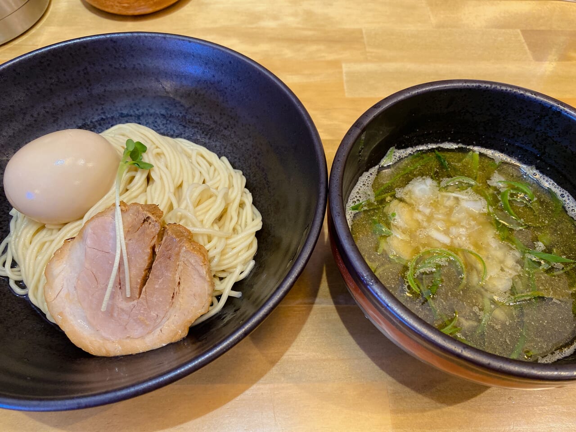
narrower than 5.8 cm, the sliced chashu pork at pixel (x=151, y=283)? No.
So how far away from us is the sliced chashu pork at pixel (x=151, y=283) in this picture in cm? Roughly 24 cm from the viewpoint.
